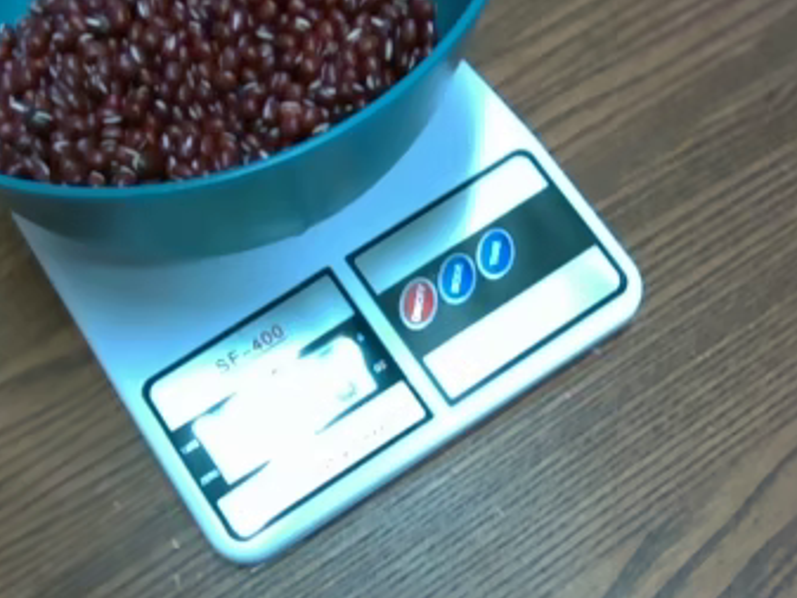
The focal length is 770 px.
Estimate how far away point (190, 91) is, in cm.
22.2
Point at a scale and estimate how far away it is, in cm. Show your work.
Location: (306, 355)
Edges: (123, 401), (538, 140)
Size in the image = √((538 − 123)² + (401 − 140)²) = 490 px
Real size ≈ 15.2 cm
Depth = focal length × real size ÷ size in the image = 770 × 15.2 ÷ 490 = 23.9 cm
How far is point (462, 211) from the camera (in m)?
0.24
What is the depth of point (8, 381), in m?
0.26
